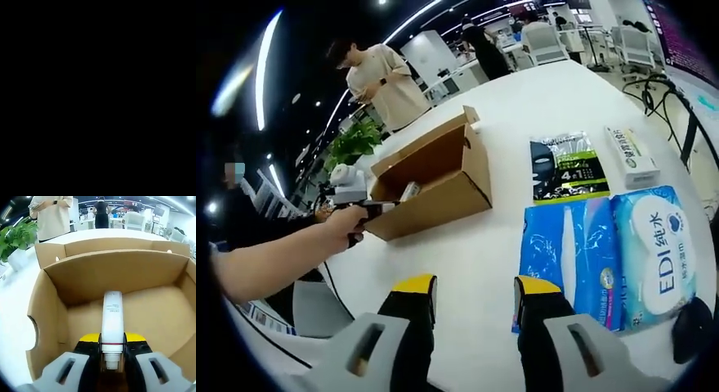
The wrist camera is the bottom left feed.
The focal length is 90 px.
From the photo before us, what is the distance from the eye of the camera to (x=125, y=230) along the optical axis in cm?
57.8

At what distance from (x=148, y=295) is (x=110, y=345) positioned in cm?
12.2

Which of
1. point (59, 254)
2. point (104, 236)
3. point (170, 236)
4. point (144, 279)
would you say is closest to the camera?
point (144, 279)

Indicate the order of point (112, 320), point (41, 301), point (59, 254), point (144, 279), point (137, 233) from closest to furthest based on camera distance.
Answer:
point (41, 301)
point (112, 320)
point (144, 279)
point (59, 254)
point (137, 233)

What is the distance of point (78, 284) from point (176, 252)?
10.05 inches

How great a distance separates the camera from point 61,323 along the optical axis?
118mm

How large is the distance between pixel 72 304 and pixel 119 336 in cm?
10.1

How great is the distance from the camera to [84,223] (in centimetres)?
205.0

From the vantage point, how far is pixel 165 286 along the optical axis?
0.161 metres

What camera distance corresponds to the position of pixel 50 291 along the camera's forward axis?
10.3 cm

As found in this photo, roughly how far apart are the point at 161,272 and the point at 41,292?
0.646ft

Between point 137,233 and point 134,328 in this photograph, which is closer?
point 134,328

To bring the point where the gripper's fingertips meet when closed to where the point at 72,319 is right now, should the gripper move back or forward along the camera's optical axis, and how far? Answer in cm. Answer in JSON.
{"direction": "forward", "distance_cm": 2.1}

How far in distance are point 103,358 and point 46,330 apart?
0.074 metres

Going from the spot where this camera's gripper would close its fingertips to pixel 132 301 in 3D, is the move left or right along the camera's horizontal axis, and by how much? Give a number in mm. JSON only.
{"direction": "right", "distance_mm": 49}

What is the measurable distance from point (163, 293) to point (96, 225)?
8.714ft

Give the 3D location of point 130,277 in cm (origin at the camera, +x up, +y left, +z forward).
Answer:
(2.8, -5.2, 12.9)

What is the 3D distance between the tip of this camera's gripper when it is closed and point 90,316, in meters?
0.039

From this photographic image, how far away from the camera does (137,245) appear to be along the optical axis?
22.3 centimetres

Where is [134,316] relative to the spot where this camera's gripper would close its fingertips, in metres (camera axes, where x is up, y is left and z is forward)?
(0.014, -0.045, 0.011)

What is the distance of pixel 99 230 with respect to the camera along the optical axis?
1.966 feet

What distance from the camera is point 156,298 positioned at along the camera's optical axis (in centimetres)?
14.7

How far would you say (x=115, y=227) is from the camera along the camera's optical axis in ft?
6.915

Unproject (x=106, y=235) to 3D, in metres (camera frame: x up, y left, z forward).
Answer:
(0.369, -0.036, 0.451)

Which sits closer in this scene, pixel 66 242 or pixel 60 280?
pixel 60 280

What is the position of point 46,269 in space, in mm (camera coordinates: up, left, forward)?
(31, 67, 92)
